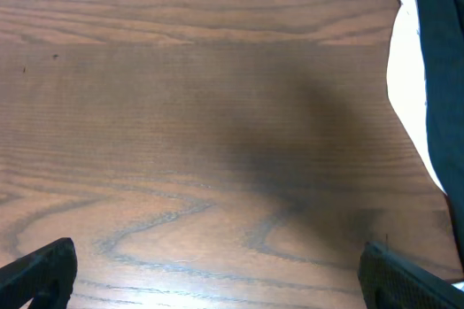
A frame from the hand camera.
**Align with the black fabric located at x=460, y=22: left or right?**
right

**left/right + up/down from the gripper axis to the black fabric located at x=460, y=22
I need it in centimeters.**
right 25.1 and up 7.6

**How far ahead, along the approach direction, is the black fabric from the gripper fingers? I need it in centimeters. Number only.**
25.7

